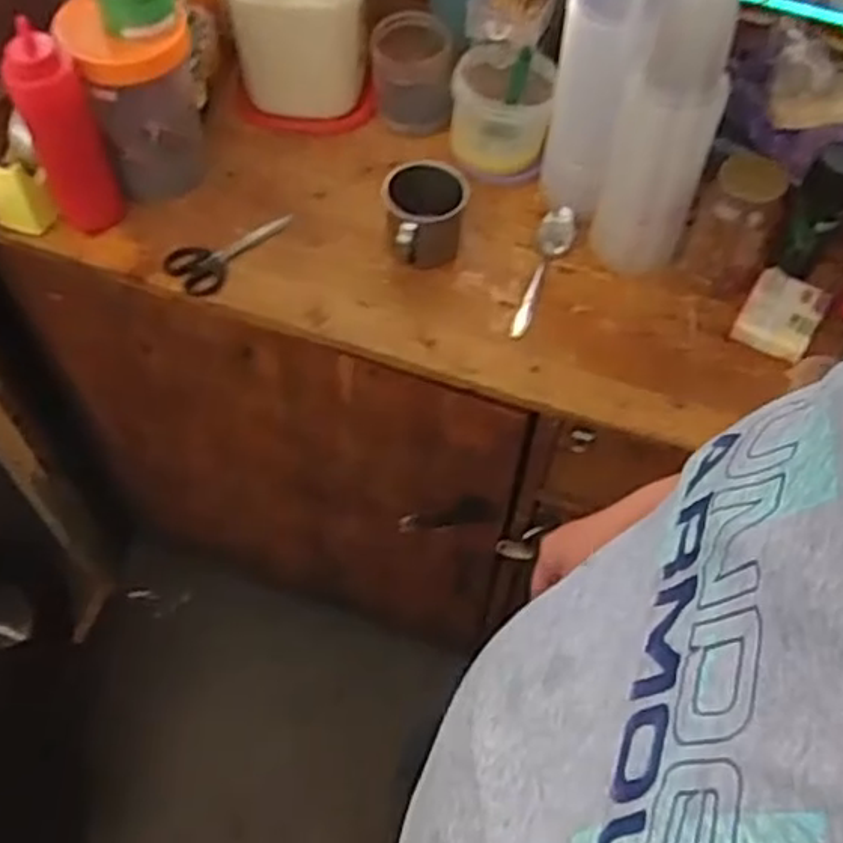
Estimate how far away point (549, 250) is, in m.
0.93
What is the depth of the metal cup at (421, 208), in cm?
95.0
